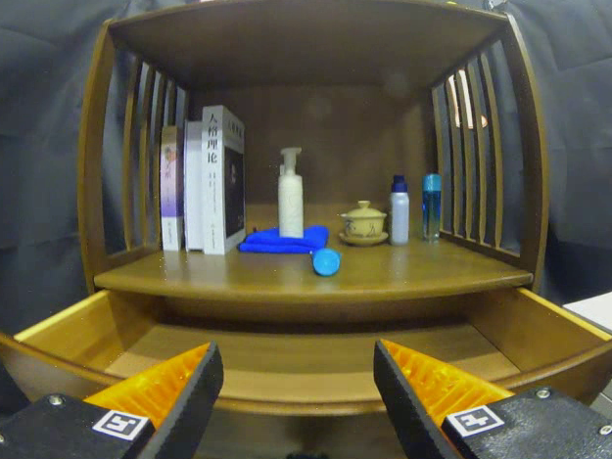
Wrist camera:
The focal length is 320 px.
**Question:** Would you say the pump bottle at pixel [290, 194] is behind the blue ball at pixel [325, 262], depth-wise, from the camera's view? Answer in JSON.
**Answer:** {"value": true}

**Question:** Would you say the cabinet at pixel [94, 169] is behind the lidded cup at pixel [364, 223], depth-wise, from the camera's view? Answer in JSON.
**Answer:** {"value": false}

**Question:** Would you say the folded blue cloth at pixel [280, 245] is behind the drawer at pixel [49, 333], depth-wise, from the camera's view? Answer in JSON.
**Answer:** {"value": true}

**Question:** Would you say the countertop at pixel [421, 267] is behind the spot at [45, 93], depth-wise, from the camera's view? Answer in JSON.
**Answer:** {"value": false}

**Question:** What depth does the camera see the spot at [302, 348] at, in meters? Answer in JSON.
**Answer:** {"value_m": 0.393}

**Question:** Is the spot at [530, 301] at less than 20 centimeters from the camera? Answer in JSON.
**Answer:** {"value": false}

